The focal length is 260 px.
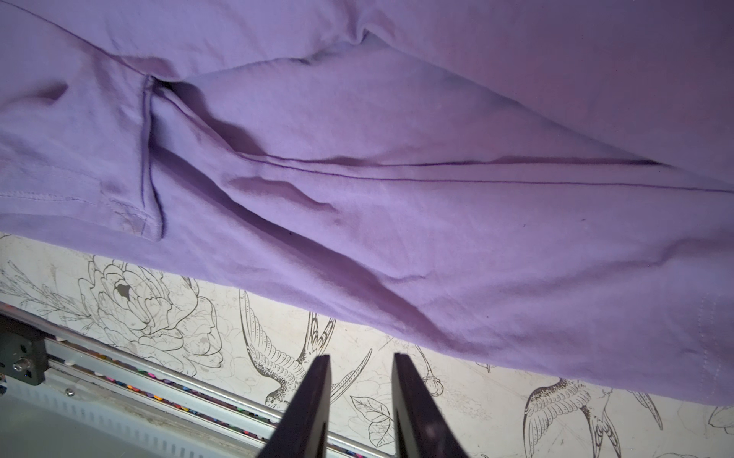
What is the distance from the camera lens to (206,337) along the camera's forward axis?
9.28 inches

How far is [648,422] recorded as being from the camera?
204 mm

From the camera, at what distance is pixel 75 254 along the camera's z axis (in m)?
0.221

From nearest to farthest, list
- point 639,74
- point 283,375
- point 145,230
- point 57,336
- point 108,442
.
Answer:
1. point 639,74
2. point 145,230
3. point 283,375
4. point 57,336
5. point 108,442

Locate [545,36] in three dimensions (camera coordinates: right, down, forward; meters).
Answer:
(0.095, -0.090, 0.132)

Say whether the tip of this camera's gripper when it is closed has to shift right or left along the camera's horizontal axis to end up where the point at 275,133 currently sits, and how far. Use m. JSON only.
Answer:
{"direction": "left", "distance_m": 0.055}

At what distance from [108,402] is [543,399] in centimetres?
43.0

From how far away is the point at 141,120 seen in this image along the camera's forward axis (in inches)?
6.64

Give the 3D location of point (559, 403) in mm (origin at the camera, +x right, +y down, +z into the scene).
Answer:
(161, 137, 209)

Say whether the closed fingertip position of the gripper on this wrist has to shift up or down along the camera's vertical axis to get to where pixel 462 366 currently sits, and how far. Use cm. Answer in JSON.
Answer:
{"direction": "down", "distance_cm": 5.7}

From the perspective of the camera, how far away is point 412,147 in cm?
15.6

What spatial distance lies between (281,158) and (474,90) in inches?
4.78

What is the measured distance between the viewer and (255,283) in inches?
7.80

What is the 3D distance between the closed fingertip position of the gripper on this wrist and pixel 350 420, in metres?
0.197

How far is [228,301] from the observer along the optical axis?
218mm

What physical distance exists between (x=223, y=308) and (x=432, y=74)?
22.8cm

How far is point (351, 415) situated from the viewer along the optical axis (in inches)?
9.66

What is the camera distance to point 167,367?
0.841 feet

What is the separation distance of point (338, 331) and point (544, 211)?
0.555 feet

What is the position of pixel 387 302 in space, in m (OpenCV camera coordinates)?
(0.020, 0.053, 0.189)

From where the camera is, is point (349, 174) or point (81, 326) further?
point (81, 326)

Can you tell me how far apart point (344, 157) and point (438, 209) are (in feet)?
0.223

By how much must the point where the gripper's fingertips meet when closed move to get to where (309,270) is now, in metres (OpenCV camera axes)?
(-0.037, -0.020, 0.088)

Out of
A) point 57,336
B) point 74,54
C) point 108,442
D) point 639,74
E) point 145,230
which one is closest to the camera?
point 639,74

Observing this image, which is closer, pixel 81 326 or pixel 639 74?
pixel 639 74

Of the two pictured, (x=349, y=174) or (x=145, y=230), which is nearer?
(x=349, y=174)

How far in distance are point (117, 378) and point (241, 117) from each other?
0.300 m
